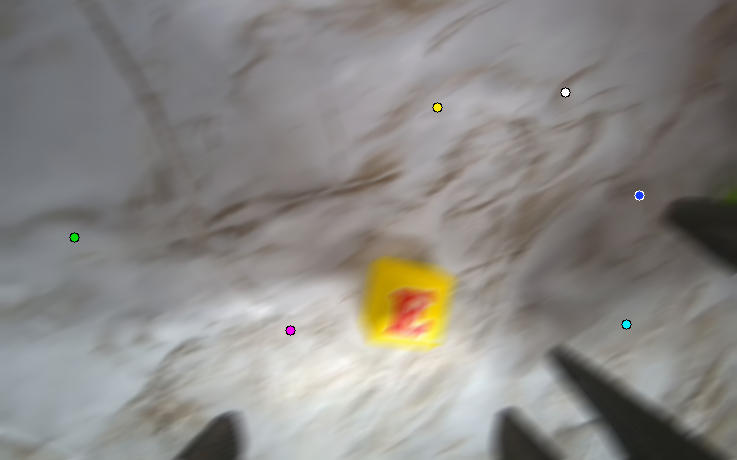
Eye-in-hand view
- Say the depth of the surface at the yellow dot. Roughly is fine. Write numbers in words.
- Fourteen centimetres.
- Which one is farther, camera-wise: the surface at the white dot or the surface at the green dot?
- The surface at the white dot.
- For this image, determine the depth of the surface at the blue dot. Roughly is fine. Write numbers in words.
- Sixteen centimetres.
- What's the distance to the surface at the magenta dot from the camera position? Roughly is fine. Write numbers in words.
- Fourteen centimetres.
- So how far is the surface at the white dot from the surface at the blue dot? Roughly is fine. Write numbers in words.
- Six centimetres.
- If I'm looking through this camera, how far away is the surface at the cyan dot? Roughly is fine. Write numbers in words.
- Seventeen centimetres.
